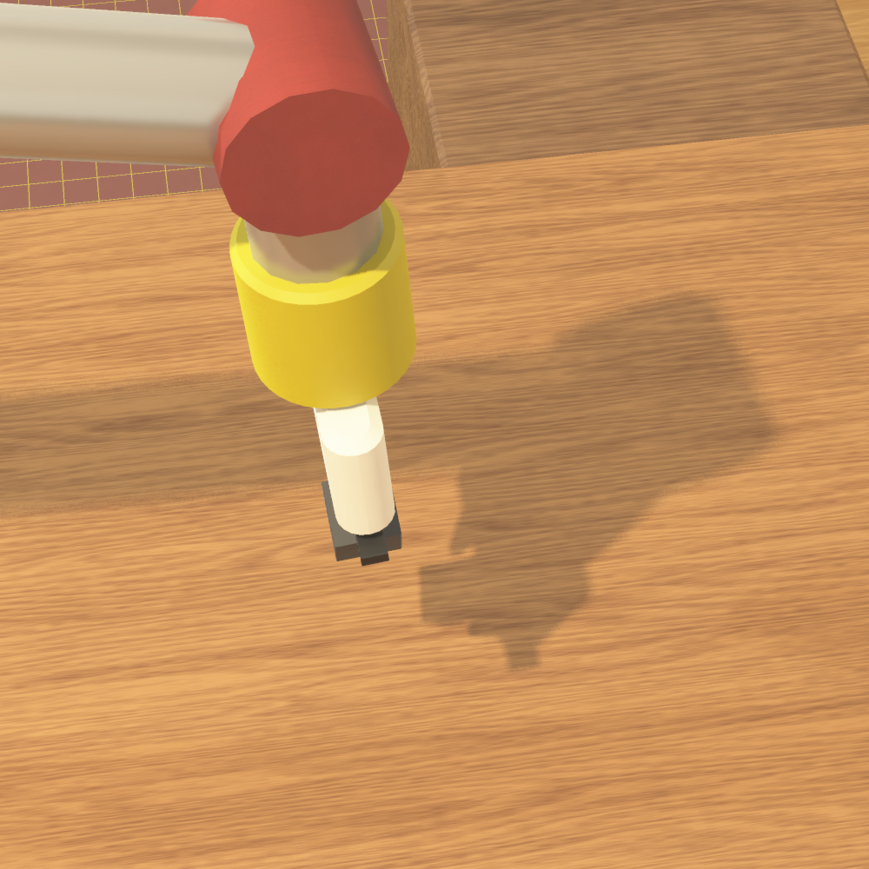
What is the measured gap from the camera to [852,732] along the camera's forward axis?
108.0 cm

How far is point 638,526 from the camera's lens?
1.159 metres

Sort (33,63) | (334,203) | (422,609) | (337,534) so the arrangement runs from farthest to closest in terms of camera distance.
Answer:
(422,609) > (337,534) > (334,203) > (33,63)

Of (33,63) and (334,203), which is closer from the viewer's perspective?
(33,63)

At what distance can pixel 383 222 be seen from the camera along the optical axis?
2.853ft

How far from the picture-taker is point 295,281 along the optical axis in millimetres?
853

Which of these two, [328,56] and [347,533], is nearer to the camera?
[328,56]

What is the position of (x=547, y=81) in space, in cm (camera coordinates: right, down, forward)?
(7.2, -22.6, 147.0)

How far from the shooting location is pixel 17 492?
3.845 ft

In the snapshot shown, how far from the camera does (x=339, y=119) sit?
778mm

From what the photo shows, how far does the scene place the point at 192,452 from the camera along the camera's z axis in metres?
1.190

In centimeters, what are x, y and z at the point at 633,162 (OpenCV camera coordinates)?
(11.5, -15.7, 133.3)

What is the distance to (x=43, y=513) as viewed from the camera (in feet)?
3.816

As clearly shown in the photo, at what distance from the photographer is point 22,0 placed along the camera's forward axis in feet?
8.055

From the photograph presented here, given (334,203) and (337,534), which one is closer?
(334,203)

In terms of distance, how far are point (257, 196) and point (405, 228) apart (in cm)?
50.5

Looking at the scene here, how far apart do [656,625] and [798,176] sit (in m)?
0.334

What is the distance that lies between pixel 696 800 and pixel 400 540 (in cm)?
19.0

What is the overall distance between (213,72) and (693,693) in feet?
1.466

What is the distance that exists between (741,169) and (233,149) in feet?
1.997

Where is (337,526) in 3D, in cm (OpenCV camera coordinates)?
(-4.2, 4.0, 99.1)

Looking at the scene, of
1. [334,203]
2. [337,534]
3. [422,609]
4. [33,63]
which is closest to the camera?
[33,63]

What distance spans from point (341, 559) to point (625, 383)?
0.867 ft
